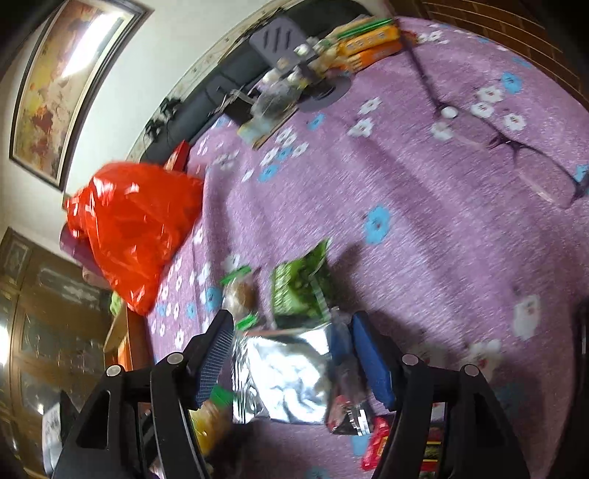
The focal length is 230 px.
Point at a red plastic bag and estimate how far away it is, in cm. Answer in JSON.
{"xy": [136, 213], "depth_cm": 27.0}
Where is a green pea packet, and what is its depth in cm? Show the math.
Position in the image: (301, 283)
Endpoints: (271, 286), (332, 282)
Span in the image = sqrt((332 - 271)^2 + (286 - 282)^2) = 61 px
True span: about 3.6 cm
Depth = focal length * true span / span in the image = 230 * 3.6 / 61 = 13.6 cm
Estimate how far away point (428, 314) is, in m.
0.099
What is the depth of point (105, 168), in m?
0.281
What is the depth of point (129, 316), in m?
0.315
